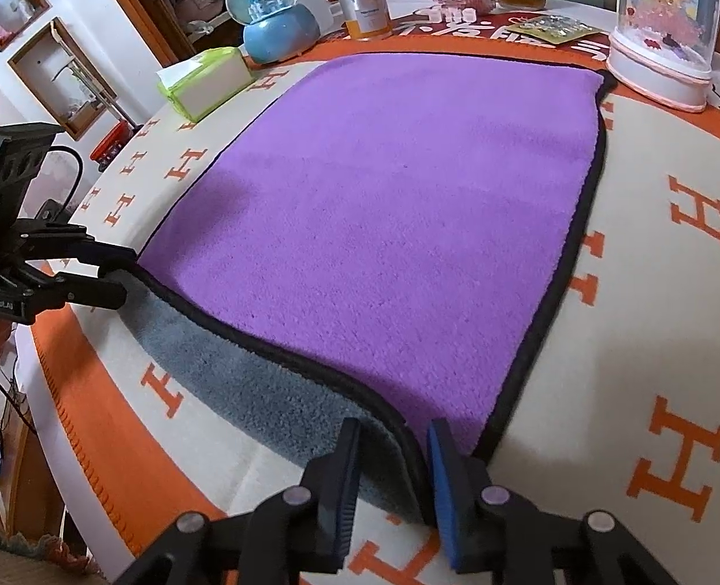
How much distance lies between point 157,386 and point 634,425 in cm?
25.5

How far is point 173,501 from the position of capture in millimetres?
150

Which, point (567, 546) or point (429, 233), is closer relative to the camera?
point (567, 546)

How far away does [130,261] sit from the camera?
21.7 centimetres

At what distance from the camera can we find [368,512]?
12.2 centimetres

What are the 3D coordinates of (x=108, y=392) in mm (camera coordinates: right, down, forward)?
(-188, 65, 205)

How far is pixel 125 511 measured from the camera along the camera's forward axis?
156 millimetres

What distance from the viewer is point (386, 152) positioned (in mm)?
215

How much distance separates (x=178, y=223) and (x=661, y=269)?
32.6cm

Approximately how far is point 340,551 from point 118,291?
0.23 metres

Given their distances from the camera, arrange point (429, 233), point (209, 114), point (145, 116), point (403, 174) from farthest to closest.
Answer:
1. point (145, 116)
2. point (209, 114)
3. point (403, 174)
4. point (429, 233)

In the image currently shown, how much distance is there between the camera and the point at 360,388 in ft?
0.42

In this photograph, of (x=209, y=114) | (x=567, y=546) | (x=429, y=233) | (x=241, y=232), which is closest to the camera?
(x=567, y=546)

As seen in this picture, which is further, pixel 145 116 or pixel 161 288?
pixel 145 116

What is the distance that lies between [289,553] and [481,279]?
13.3cm

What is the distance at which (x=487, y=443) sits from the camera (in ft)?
0.39

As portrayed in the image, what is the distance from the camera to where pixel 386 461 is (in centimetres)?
11.4

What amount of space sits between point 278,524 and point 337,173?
0.20 meters

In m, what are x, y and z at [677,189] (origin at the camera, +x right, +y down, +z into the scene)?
(0.191, -0.073, 0.145)

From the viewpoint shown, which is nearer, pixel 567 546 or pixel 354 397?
pixel 567 546

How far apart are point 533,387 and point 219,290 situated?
17.7cm

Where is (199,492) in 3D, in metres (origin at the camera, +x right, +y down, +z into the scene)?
(-0.086, 0.100, 0.148)

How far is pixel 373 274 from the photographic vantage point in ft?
0.57
